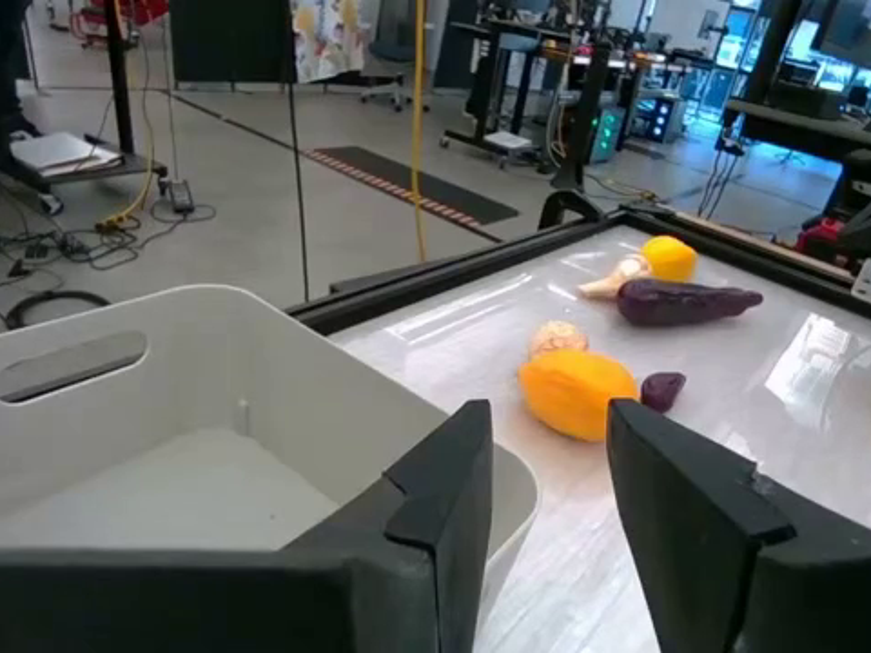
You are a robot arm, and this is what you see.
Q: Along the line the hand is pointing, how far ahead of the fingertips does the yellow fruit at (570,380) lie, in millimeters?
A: 222 mm
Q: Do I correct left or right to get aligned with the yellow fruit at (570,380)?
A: Right
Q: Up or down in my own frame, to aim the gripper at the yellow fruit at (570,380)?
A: Down
